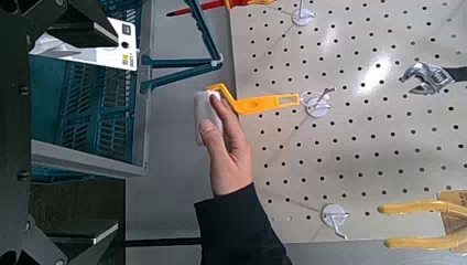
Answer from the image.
Estimate the camera's range to the roller at pixel (259,104). Report lengths in centimetres. Format: JSON
=> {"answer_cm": 34.1}
Camera-to-spot at (277,147) range (centimetres)? Format: JSON
=> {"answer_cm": 40.1}
Which of these is closer to the viewer: the spot at (374,69) or the spot at (136,166)? Format: JSON
=> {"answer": "spot at (136,166)"}
If you stretched a string from the spot at (113,128) straight to the spot at (277,147), how long would it be (centimetres)? Format: JSON
=> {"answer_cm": 25.3}
For this image, determine the depth of the spot at (113,128). Report lengths in centimetres. Format: JSON
=> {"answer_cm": 33.2}
Distance of the spot at (109,146) from the lens (centimetres)? Format: JSON
=> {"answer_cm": 33.2}
